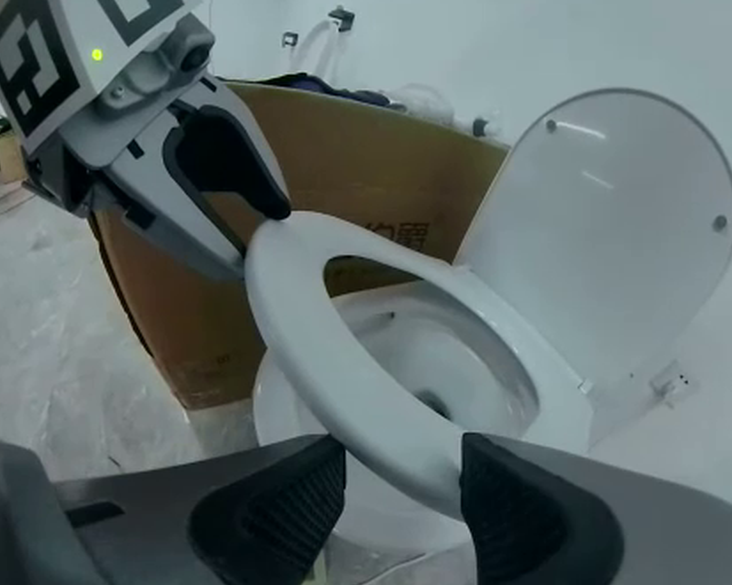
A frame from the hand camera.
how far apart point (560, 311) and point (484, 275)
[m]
0.144 m.

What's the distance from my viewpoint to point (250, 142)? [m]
0.165 m.

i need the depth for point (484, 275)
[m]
0.440 m.

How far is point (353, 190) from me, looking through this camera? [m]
0.418 m.

